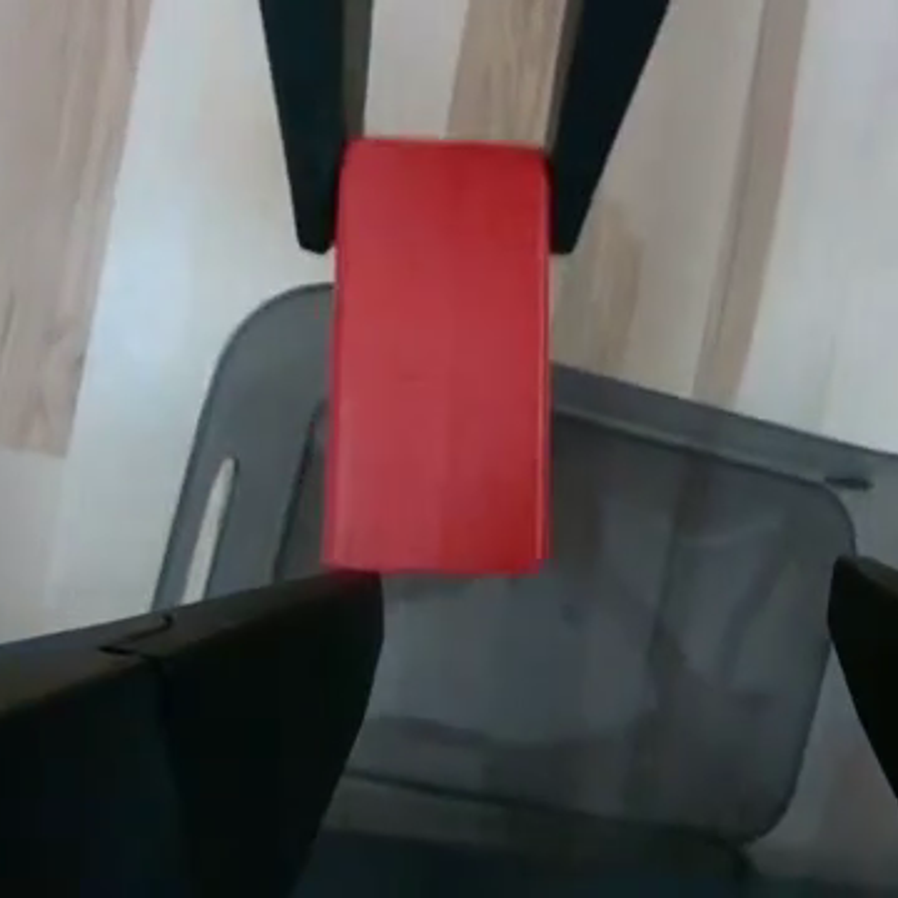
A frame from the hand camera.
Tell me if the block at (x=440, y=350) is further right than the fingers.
No

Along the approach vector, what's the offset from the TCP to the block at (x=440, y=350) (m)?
0.011

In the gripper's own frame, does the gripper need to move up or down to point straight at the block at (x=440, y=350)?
up

